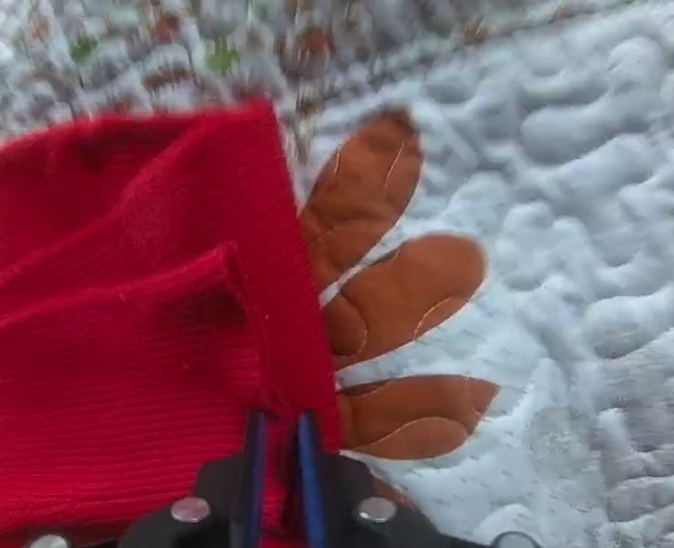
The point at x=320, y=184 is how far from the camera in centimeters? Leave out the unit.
14.9
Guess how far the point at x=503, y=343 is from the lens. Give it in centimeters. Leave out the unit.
13.1
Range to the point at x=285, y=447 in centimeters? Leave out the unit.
12.0
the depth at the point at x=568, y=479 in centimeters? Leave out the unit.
12.1
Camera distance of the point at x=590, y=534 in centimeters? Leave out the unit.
11.8
